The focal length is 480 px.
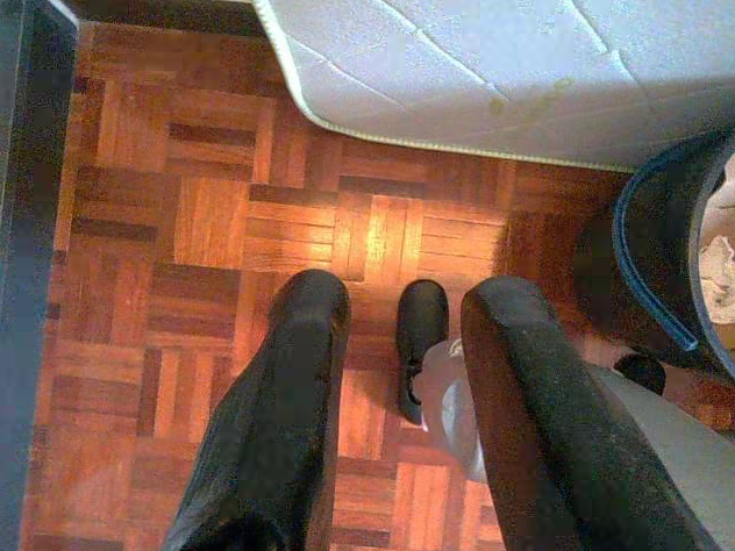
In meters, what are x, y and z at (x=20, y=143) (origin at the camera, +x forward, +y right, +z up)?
(0.597, -0.436, 0.166)

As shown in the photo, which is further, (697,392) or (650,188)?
(697,392)

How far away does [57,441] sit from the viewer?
2.215ft

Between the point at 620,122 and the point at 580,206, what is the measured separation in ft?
0.61

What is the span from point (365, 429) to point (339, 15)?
52.1 centimetres

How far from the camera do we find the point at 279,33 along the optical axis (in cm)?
38.4

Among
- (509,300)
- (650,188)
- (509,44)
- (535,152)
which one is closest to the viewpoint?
(509,300)

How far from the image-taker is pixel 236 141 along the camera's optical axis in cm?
66.5

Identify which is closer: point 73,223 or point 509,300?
point 509,300

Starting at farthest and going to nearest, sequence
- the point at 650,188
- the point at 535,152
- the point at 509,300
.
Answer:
the point at 535,152, the point at 650,188, the point at 509,300

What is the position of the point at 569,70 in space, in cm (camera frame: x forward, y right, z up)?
(39.3, 16.9, 17.2)

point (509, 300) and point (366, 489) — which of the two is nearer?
point (509, 300)

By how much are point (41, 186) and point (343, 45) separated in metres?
0.49

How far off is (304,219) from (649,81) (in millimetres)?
432

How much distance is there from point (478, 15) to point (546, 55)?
0.254 ft

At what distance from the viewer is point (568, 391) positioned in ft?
0.21

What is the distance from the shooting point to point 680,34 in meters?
0.33

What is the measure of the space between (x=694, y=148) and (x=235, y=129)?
21.52 inches

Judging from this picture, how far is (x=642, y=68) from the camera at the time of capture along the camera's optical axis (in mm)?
379

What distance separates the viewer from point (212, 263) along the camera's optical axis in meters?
0.67

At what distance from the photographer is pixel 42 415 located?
675mm

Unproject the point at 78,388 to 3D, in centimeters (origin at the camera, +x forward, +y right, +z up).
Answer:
(67.4, -41.0, -16.1)

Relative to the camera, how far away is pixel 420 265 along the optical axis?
66.1cm
